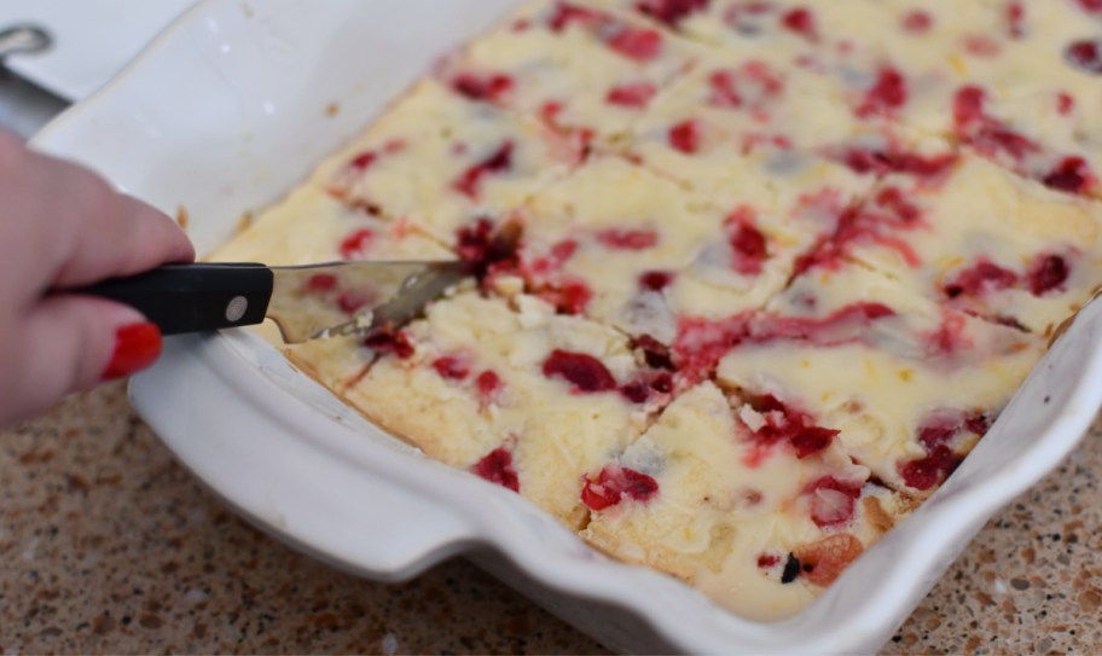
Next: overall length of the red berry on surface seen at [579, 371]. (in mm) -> About 21 millimetres.
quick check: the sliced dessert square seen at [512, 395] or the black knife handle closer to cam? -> The black knife handle.
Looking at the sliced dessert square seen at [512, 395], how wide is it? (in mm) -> About 53 millimetres.
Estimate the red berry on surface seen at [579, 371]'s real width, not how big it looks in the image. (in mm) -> About 10 millimetres.
